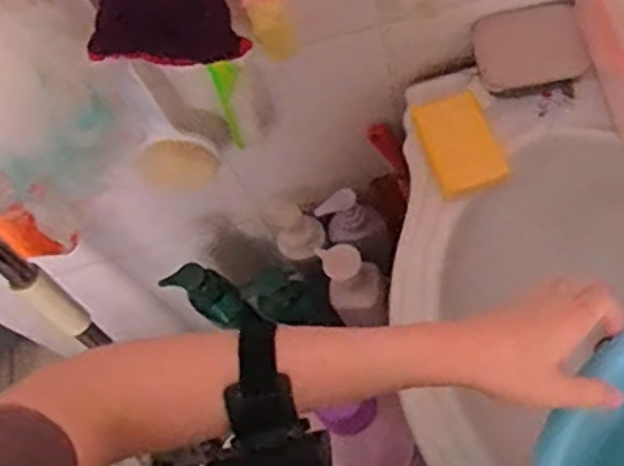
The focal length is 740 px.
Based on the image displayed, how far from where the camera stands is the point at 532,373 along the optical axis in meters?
0.441

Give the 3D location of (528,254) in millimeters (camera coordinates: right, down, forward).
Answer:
(219, 21, 714)

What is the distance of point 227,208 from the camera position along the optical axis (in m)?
0.992

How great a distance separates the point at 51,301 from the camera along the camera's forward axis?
1.075 meters

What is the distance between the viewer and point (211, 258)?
1.019 meters

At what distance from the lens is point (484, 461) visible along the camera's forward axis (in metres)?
0.674

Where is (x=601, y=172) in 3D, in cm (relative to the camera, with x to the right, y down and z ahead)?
(30.2, -6.4, 73.0)

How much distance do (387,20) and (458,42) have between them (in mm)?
107

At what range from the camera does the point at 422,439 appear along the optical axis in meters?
0.666

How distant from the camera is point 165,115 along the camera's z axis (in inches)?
28.06

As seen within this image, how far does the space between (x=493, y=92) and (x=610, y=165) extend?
146mm

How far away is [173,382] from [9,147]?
0.941ft

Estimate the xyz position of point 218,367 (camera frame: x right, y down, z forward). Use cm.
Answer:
(-4.9, 7.5, 43.2)

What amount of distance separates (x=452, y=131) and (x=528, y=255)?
0.146 metres

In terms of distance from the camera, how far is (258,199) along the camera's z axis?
99.3 centimetres

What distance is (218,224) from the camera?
1.002m
